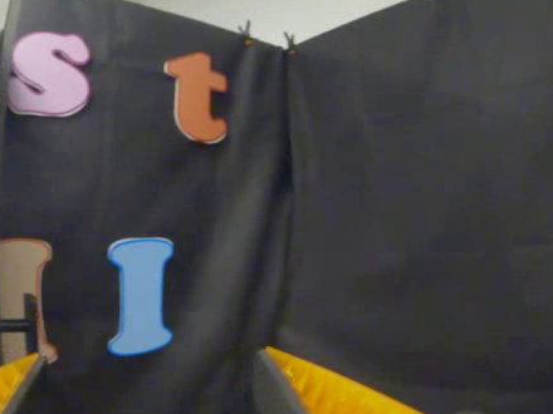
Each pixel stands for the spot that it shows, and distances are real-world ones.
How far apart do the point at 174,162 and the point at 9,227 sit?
0.409 m

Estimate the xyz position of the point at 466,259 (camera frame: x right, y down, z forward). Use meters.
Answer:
(0.388, 0.115, 0.737)

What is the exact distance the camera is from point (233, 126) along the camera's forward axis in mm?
997

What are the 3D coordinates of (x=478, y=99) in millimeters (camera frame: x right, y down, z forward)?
(438, -234, 741)

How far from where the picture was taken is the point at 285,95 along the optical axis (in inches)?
42.96

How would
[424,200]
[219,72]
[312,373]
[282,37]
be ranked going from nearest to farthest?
1. [312,373]
2. [424,200]
3. [219,72]
4. [282,37]

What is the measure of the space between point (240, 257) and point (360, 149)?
403mm

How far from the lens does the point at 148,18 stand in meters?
0.914

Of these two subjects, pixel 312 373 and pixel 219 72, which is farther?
pixel 219 72

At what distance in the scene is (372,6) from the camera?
1.023 m

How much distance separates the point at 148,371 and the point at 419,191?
76.7 centimetres

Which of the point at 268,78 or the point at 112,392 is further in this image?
the point at 268,78

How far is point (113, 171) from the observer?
0.806 metres

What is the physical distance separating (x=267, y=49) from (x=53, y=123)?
669 millimetres

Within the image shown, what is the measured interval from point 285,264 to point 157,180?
40.5cm

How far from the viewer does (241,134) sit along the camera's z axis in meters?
1.002

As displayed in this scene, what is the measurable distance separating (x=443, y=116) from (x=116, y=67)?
750mm

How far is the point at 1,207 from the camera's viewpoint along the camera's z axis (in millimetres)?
658

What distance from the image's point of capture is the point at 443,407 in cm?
70.2

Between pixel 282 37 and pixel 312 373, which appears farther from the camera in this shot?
pixel 282 37

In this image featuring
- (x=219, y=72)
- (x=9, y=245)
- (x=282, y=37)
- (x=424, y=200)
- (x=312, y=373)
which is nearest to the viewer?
(x=312, y=373)

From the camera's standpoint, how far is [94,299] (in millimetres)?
770

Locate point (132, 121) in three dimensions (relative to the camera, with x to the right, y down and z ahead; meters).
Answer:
(-0.319, -0.224, 0.844)
